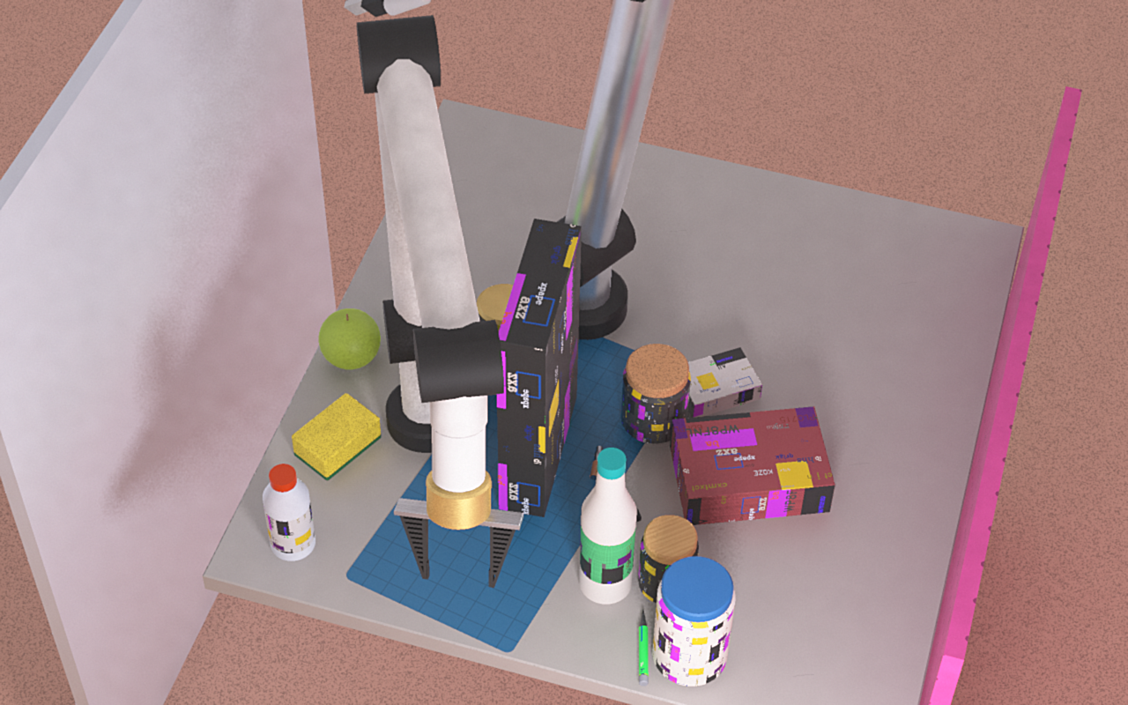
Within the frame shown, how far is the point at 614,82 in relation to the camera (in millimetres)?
2202

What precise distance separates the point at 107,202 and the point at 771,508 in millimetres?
840

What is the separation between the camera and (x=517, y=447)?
2.28m

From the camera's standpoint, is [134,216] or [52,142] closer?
[52,142]

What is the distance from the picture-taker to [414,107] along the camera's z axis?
2.07 meters

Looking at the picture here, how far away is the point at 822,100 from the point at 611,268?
1342 mm

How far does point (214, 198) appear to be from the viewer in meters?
2.65

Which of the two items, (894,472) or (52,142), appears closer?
(52,142)

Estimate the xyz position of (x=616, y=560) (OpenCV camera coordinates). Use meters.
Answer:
(0.058, 0.229, 2.237)

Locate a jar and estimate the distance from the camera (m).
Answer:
(664, 550), 2.233 m

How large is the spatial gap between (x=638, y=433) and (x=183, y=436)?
67.5cm

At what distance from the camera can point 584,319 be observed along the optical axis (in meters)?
2.53

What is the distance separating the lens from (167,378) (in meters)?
2.64

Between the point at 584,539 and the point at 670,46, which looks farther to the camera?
the point at 670,46

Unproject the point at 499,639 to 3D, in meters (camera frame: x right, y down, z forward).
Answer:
(-0.072, 0.319, 2.268)

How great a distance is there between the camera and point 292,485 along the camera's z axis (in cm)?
224.8

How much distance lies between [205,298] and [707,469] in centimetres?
75.6

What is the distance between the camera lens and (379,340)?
8.191 feet
